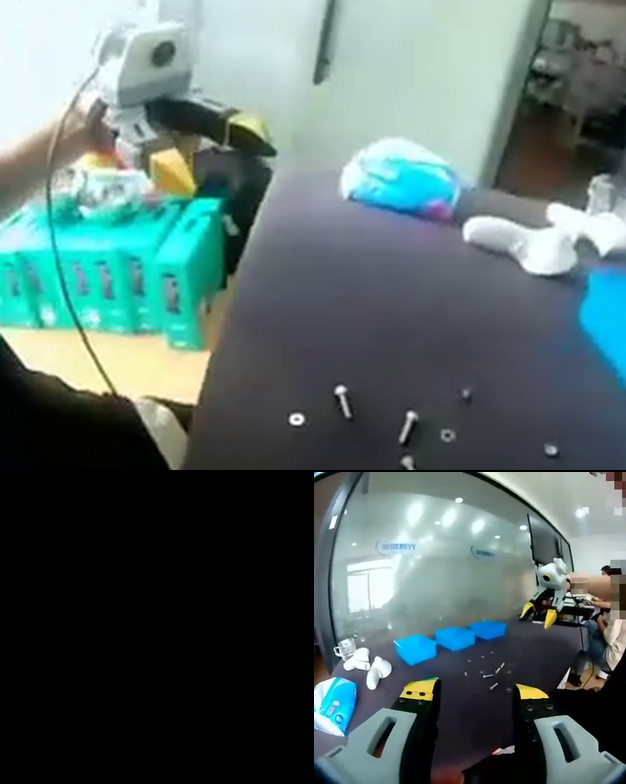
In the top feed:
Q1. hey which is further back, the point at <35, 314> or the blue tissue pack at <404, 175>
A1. The point at <35, 314>.

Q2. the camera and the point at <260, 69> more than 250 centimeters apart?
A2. No

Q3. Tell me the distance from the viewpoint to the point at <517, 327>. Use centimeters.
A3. Estimated at 37.9 centimeters.

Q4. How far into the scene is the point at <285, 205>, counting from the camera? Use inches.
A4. Roughly 22.2 inches from the viewpoint.

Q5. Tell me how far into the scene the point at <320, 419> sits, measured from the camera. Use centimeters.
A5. 28.2 centimeters from the camera.

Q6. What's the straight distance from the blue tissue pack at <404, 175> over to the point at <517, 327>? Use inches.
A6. It's about 9.8 inches.

